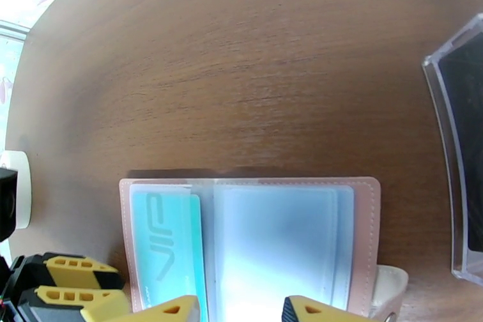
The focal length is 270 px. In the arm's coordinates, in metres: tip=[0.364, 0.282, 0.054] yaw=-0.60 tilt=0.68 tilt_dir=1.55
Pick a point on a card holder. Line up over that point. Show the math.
Card holder: at (281, 234)
Spot straight below the gripper: (287, 271)
Gap right in the image ≈ -0.003 m
Gap up in the image ≈ 0.019 m
Image right, in the arm's axes = (cos(yaw), sin(yaw)) = (cos(-0.60), sin(-0.60)) = (0.825, -0.565)
Image up, in the arm's axes = (-sin(yaw), cos(yaw)) = (0.565, 0.825)
Move = gap right · image right + gap up · image up = -0.003 · (0.825, -0.565) + 0.019 · (0.565, 0.825) = (0.008, 0.017) m
New position = tip + move = (0.364, 0.282) + (0.008, 0.017) = (0.372, 0.299) m
Distance to move = √(0.008² + 0.017²) = 0.019 m
Lined up before moving (within 0.02 m)? 0.019 < 0.02, so yes
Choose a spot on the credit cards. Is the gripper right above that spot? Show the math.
Credit cards: at (167, 247)
Spot straight below the gripper: (287, 271)
Gap right in the image ≈ -0.074 m
Gap up in the image ≈ 0.005 m
Image right, in the arm's axes = (cos(yaw), sin(yaw)) = (cos(-0.60), sin(-0.60)) = (0.825, -0.565)
Image up, in the arm's axes = (-sin(yaw), cos(yaw)) = (0.565, 0.825)
Move = gap right · image right + gap up · image up = -0.074 · (0.825, -0.565) + 0.005 · (0.565, 0.825) = (-0.058, 0.046) m
New position = tip + move = (0.364, 0.282) + (-0.058, 0.046) = (0.306, 0.328) m
Distance to move = √((-0.058)² + 0.046²) = 0.074 m
Lined up (within 0.02 m)? 0.074 ≥ 0.02, so no
